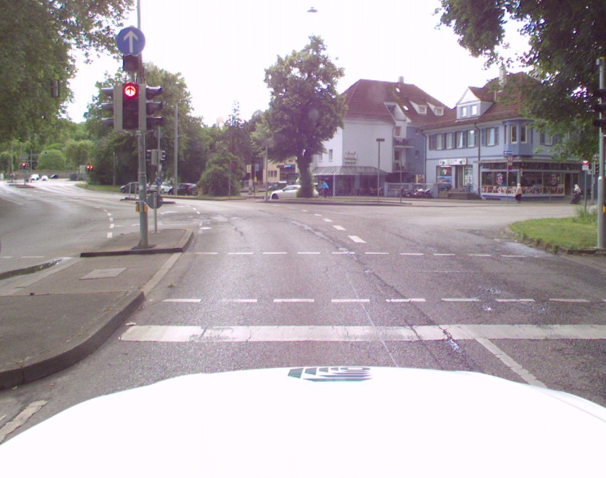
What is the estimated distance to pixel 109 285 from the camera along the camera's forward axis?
7.28 m

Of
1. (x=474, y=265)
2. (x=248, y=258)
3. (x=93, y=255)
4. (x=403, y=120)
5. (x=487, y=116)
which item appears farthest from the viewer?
(x=403, y=120)

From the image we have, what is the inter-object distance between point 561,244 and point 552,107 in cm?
543

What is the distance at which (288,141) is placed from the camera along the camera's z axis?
38.0 metres

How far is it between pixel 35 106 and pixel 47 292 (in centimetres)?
3258

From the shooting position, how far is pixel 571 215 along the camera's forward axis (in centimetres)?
2314

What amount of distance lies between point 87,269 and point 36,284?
3.70 feet

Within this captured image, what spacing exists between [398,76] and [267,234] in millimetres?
56237

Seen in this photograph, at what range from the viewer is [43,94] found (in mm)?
33228

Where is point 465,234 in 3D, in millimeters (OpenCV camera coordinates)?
(4742, -164, 14575)

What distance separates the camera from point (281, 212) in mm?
23180

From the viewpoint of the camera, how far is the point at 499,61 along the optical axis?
1608 cm

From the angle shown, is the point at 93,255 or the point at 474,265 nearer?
the point at 474,265

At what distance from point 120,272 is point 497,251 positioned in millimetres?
7648

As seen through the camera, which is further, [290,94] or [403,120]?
[403,120]

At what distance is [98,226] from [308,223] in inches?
277

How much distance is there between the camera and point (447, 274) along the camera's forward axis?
810cm

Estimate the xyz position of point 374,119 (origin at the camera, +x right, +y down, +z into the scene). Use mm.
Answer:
(8298, -13526, 56363)

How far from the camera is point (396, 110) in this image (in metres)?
60.5

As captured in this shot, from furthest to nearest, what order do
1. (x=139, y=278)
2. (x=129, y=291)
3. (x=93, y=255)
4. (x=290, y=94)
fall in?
(x=290, y=94)
(x=93, y=255)
(x=139, y=278)
(x=129, y=291)

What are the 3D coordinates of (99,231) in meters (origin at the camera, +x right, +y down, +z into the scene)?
(-6.12, -0.27, 15.57)

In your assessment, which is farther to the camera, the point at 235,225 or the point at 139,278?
the point at 235,225

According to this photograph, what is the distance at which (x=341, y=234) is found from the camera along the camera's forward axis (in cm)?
1370
